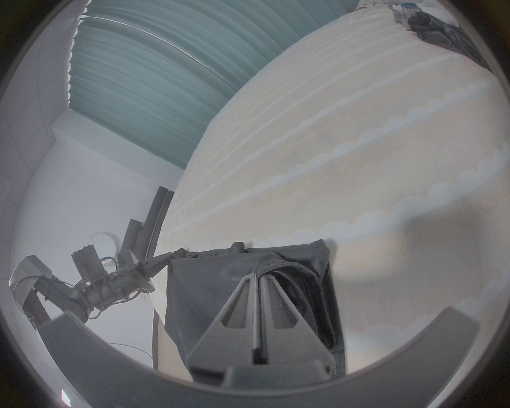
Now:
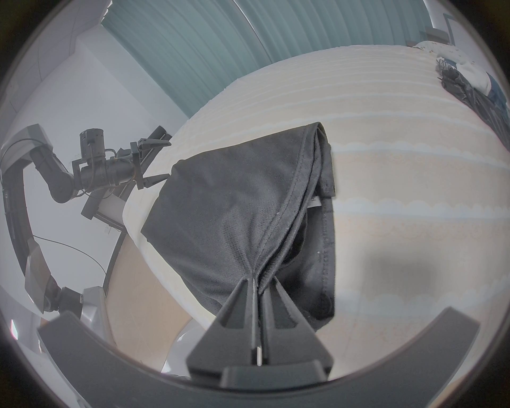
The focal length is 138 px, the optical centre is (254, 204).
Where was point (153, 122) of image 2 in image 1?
[153, 185]
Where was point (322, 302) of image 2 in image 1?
on the gripper
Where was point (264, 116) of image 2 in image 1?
[239, 177]
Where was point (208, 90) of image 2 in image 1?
[191, 139]
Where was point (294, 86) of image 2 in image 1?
[261, 119]
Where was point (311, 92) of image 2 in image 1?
[282, 122]
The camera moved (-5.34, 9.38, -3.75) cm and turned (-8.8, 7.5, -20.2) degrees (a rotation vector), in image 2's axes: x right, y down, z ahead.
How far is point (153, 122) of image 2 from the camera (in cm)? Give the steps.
Match in image 1: (153, 185)
Lens distortion: too large to triangulate
Estimated depth ≈ 155.1 cm
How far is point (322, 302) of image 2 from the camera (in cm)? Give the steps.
Match in image 1: it moves with the camera, so can't triangulate
Estimated depth ≈ 7.6 cm
